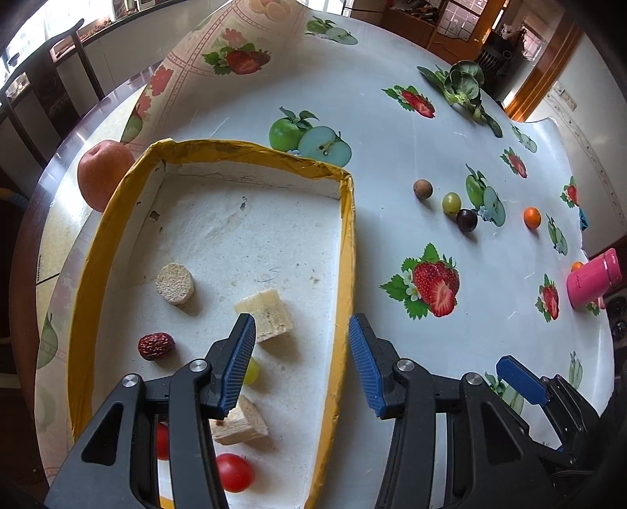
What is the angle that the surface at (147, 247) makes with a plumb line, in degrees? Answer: 90
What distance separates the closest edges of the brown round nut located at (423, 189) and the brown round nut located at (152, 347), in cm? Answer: 26
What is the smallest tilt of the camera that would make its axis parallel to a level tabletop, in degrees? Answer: 66
